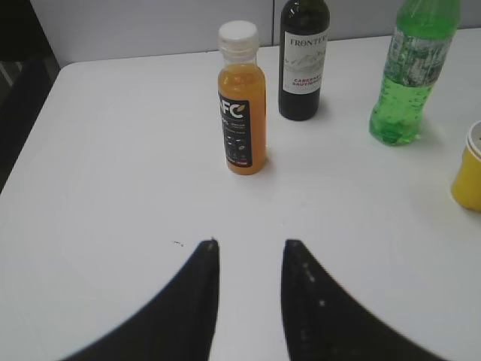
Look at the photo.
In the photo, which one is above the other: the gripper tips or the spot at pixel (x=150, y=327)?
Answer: the gripper tips
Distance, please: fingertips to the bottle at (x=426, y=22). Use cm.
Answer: 35.1 centimeters
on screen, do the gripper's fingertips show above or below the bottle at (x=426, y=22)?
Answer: below
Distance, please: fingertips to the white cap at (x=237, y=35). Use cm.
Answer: 27.2 centimeters
